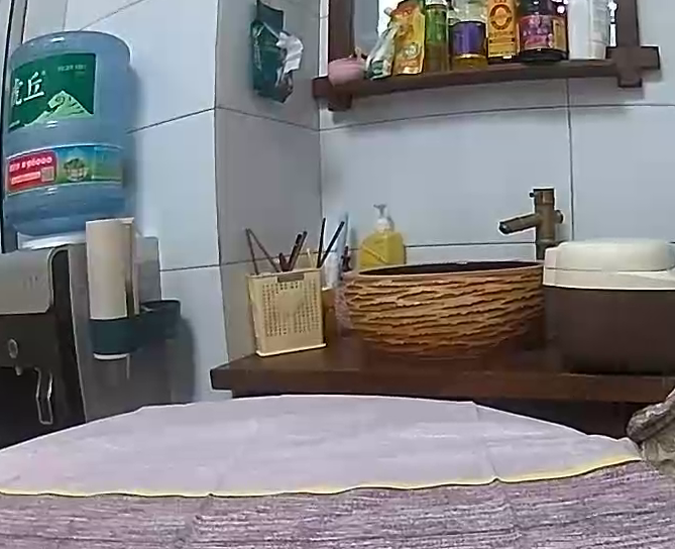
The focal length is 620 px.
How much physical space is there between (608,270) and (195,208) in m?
0.756

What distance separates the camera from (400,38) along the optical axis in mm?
1290

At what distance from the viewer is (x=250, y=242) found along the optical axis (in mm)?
1221

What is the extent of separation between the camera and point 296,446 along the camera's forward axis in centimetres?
60.1

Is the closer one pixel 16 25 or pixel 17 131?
pixel 17 131

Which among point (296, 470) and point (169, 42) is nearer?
point (296, 470)

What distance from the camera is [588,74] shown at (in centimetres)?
115.2

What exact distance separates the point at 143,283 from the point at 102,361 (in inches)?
7.63

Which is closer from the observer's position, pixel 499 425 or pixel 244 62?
pixel 499 425

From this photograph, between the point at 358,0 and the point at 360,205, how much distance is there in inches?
20.33

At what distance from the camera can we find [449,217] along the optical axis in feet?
4.419

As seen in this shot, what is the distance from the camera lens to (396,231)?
1362mm

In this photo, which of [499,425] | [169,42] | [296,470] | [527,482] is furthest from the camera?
[169,42]

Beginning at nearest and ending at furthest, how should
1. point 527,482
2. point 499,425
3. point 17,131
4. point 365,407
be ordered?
point 527,482, point 499,425, point 365,407, point 17,131

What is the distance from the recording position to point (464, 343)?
0.942 m

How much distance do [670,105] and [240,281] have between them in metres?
0.932

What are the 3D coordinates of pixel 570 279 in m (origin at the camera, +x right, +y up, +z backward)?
(0.313, -0.002, -0.798)

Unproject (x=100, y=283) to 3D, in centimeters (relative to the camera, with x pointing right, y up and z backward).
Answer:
(-40.5, -0.1, -100.0)

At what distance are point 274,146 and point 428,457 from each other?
2.977ft

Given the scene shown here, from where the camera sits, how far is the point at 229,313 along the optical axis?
45.85 inches

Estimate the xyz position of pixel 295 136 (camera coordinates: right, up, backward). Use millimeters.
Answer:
(-104, 310, -1380)

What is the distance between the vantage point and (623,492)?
0.427 meters

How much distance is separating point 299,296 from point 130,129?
0.510m
